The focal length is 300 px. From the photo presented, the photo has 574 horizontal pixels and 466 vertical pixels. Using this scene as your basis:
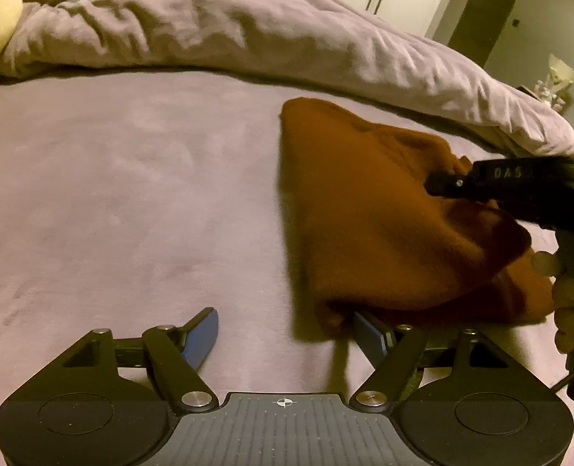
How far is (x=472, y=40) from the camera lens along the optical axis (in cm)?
244.6

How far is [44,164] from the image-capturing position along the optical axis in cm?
20.5

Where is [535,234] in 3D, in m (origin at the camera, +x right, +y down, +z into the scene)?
(0.385, -0.001, 0.339)

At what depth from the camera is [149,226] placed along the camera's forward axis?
19.7cm

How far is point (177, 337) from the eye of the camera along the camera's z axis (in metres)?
0.10

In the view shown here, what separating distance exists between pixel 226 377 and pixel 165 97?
334mm

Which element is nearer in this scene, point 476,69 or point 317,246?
point 317,246

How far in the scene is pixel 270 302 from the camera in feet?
0.59

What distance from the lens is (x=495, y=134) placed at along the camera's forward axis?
0.49 metres

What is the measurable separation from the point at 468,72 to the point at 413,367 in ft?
1.98

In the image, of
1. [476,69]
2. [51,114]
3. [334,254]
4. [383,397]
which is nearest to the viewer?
[383,397]

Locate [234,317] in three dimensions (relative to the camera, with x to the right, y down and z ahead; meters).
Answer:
(-0.031, 0.050, 0.168)

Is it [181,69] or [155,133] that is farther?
[181,69]

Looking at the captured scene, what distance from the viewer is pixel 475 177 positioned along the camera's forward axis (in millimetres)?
162

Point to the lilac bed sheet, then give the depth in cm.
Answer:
(104, 198), 20.2 cm

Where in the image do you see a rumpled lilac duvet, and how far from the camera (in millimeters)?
[223,32], 358 millimeters

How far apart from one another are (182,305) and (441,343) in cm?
13.9

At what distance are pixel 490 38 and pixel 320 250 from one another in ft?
12.12

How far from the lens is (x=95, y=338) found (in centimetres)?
7.9

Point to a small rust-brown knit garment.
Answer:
(373, 217)
